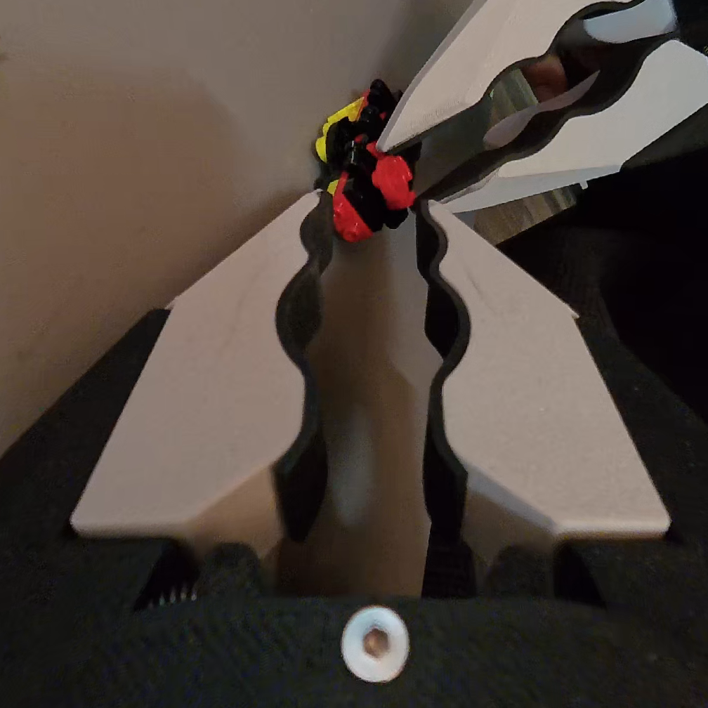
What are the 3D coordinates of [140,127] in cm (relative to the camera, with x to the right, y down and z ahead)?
(-4.6, -5.0, 11.9)

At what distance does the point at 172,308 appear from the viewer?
10.0 centimetres

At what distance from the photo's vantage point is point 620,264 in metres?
0.283

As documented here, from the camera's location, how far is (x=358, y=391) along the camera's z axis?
0.171 m

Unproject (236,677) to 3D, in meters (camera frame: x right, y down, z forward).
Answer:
(-0.010, 0.026, 0.054)

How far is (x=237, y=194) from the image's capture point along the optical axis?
0.139 metres

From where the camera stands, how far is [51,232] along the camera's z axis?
103 mm

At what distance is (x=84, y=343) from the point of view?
0.350 feet

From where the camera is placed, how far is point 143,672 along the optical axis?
55mm

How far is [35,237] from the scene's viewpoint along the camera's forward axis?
0.101 metres

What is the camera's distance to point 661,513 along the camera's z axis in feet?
0.221

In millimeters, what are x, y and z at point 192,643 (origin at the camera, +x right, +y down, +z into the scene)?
(-14, 25, 56)
